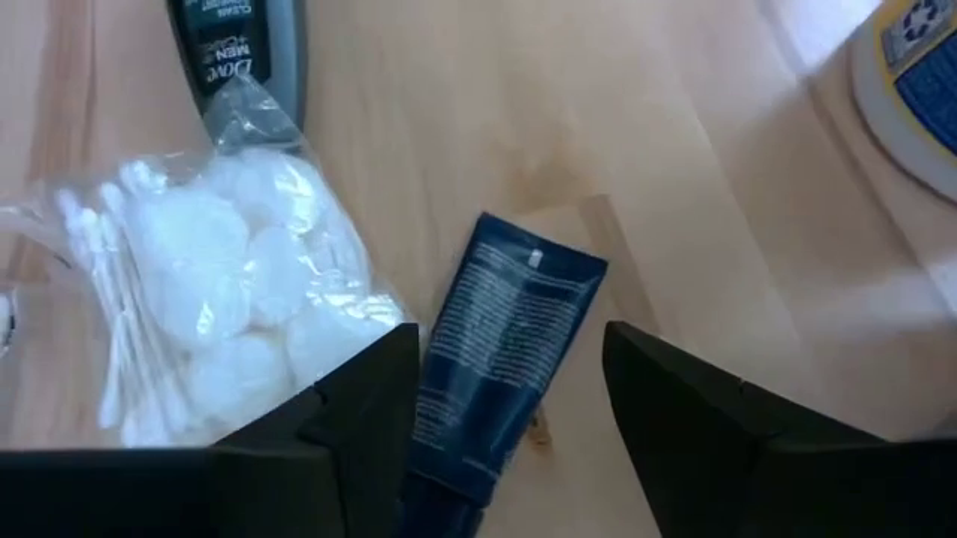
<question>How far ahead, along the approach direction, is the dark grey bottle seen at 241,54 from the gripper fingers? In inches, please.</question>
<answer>The dark grey bottle seen at 241,54: 2.7 inches.</answer>
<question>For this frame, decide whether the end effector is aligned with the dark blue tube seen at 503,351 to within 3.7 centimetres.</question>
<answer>Yes.</answer>
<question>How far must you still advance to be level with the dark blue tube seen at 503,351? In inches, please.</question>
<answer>About 1.0 inches, forward only.</answer>
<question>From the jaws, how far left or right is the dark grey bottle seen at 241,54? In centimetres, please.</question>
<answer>Probably 8.4 centimetres to the left.</answer>
